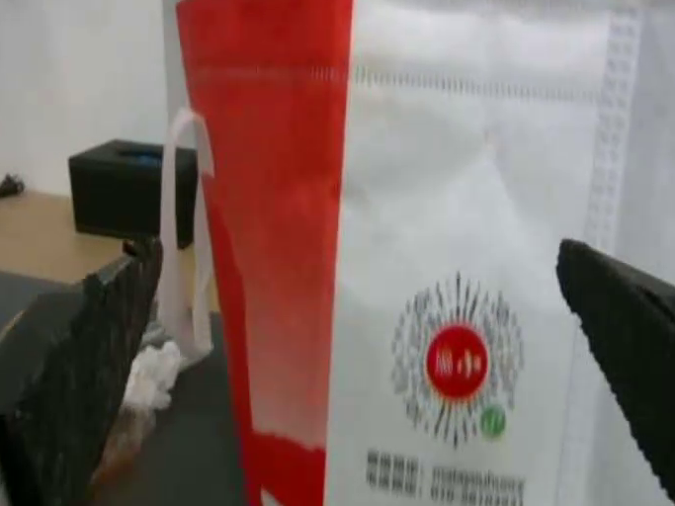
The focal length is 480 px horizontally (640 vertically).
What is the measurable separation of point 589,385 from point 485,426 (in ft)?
0.119

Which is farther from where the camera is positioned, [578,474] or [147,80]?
[147,80]

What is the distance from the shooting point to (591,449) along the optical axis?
6.66 inches

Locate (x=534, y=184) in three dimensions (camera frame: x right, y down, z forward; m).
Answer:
(0.065, -0.017, 0.162)

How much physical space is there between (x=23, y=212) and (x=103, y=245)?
20.7 cm

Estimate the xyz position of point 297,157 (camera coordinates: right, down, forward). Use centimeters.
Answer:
(-1.4, -2.5, 17.1)

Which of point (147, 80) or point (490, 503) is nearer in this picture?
point (490, 503)

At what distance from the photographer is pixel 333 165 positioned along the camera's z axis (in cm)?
16.6

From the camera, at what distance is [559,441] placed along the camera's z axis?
171 mm

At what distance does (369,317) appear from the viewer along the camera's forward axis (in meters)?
0.172

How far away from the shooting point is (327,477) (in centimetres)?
18.5

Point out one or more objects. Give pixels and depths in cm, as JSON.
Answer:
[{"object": "takeout bag", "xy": [461, 246], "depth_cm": 16.6}]

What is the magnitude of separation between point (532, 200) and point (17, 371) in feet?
0.487

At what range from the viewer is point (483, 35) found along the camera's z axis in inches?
6.24

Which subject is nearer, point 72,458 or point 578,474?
point 72,458

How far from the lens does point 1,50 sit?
2.854ft

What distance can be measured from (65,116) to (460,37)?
915mm

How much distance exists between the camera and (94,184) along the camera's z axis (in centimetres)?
75.3
